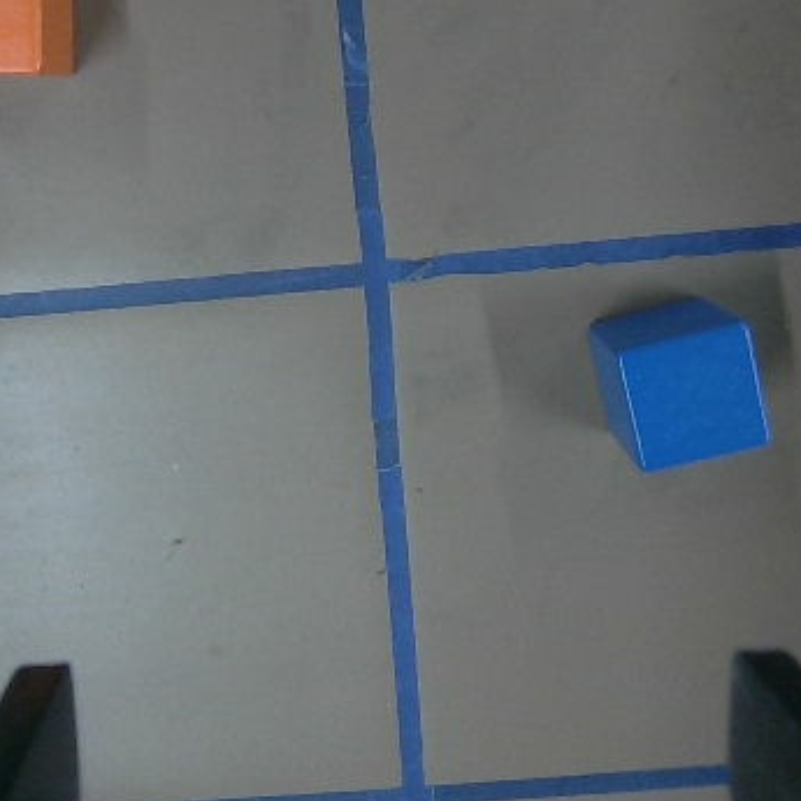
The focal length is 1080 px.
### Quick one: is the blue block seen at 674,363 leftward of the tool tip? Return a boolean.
false

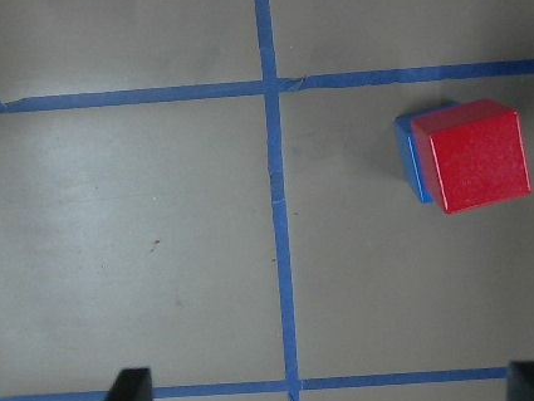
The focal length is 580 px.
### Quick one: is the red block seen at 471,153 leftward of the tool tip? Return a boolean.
false

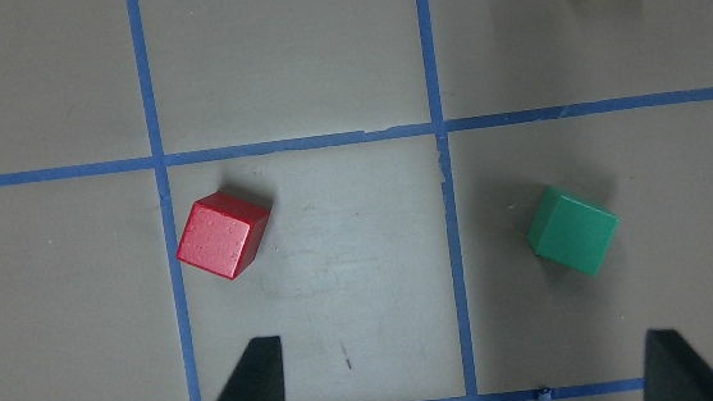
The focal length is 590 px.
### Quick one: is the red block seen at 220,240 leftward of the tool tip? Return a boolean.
true

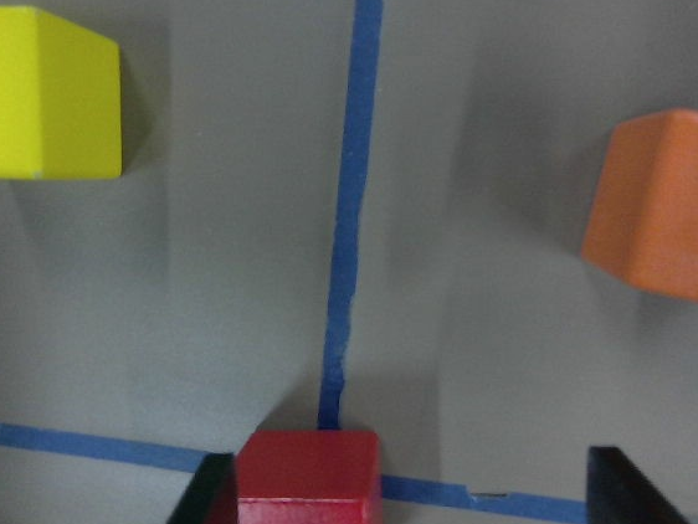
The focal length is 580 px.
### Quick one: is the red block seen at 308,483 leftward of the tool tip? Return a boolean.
true

